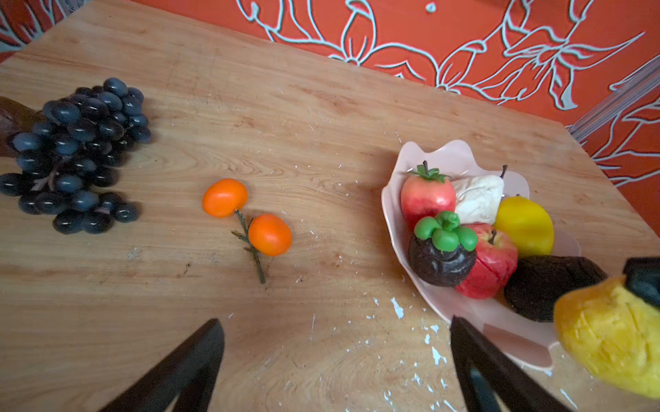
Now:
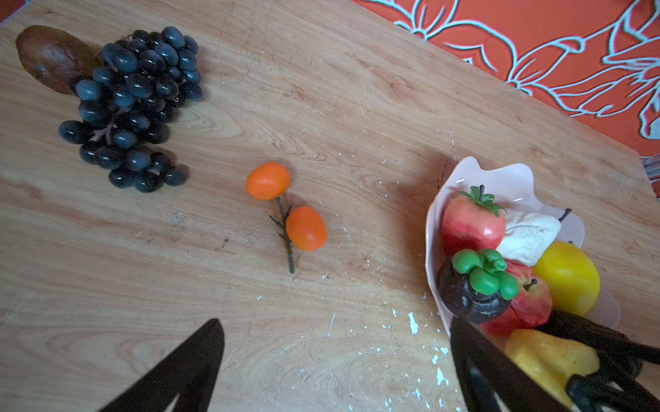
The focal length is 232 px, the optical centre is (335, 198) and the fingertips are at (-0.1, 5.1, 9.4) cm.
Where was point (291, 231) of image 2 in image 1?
[255, 238]
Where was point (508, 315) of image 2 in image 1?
[481, 269]
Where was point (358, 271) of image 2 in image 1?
[331, 269]
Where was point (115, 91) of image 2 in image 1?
[57, 139]
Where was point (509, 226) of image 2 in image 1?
[460, 192]
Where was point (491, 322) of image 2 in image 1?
[467, 281]
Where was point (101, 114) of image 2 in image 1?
[42, 160]
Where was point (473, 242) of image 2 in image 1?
[431, 212]
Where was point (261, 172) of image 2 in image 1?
[216, 188]
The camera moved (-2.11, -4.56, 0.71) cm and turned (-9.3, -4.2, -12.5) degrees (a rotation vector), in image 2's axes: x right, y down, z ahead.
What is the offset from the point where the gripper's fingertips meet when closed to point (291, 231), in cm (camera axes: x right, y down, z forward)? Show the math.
Same point in image 1: (255, 238)
Lens distortion: small
With the camera's turn undone = (255, 238) rotated by (9.3, 4.2, 12.5) degrees = (272, 184)
Disparity in y = 184 − 231 = -47 px
Pixels from centre = 184 − 198 = -14 px
Depth = (focal length × move down − pixels from centre × move ahead) ÷ disparity = (232 × (-4.56) − (-14) × 0.71) ÷ (-47) = (-1057.92 − (-9.94)) ÷ (-47) = -1047.98 ÷ (-47) = 22.3 cm
Right of the camera ≈ -4.2 cm
Down from the camera ≈ 3.0 cm
From the fingertips = (right, down, depth) − fingertips = (-4.2, 3.0, 22.3) − (-0.1, 5.1, 9.4) = (-4.1, -2.1, 12.9) cm
Between the fingers? no
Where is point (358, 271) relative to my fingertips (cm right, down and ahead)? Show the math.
Same point in image 1: (331, 269)
Lens distortion: small
With the camera's turn undone = (331, 269) rotated by (9.3, 4.2, 12.5) degrees = (337, 229)
Disparity in y = 229 − 271 = -42 px
Pixels from centre = 229 − 198 = 31 px
Depth = (focal length × move down − pixels from centre × move ahead) ÷ disparity = (232 × (-4.56) − 31 × 0.71) ÷ (-42) = (-1057.92 − 22.01) ÷ (-42) = -1079.93 ÷ (-42) = 25.7 cm
Right of the camera ≈ 2.5 cm
Down from the camera ≈ 7.6 cm
From the fingertips = (right, down, depth) − fingertips = (2.5, 7.6, 25.7) − (-0.1, 5.1, 9.4) = (2.6, 2.5, 16.3) cm
Between the fingers? no
